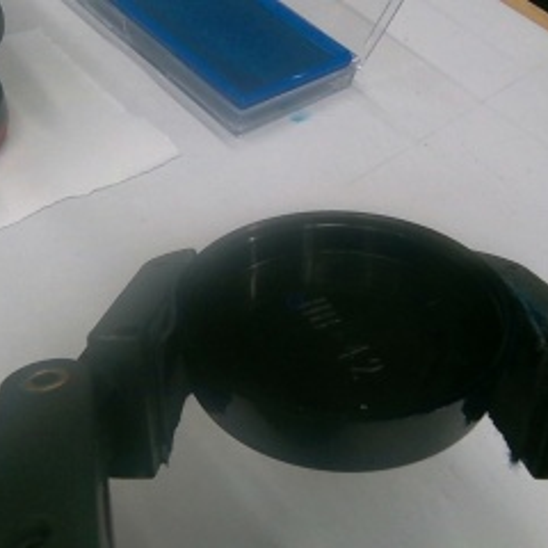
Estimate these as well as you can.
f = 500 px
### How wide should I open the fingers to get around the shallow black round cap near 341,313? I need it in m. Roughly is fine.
0.06 m

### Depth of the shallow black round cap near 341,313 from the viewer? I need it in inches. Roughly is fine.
4 in

